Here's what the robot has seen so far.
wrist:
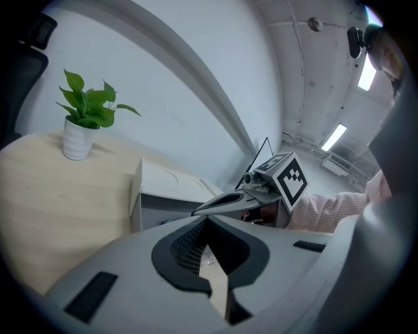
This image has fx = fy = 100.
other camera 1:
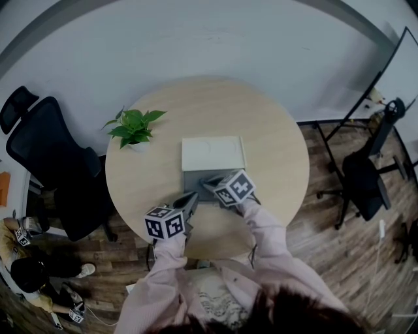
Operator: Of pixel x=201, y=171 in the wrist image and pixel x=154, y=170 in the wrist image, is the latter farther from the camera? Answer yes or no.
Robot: no
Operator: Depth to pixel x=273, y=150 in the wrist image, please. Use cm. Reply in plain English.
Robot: From where the picture was taken, pixel x=273, y=150 in the wrist image is about 285.6cm away.
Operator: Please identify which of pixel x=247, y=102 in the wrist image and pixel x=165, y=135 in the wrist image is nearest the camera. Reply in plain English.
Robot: Of the two, pixel x=247, y=102 in the wrist image and pixel x=165, y=135 in the wrist image, the one nearest the camera is pixel x=165, y=135 in the wrist image.
